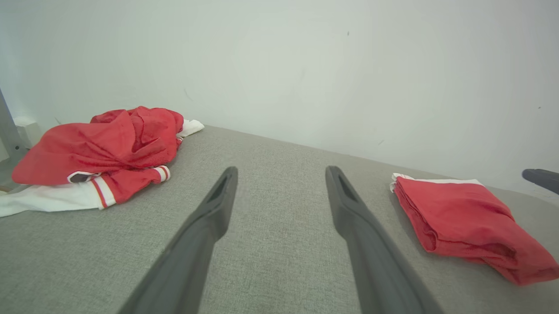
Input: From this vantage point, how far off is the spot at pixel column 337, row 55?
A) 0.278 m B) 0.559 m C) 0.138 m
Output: B
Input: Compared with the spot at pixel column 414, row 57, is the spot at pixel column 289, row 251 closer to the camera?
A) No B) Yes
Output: B
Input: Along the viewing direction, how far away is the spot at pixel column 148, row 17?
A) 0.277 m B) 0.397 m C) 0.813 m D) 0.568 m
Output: D
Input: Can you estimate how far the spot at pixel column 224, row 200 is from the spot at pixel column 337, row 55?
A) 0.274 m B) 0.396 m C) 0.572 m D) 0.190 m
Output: C
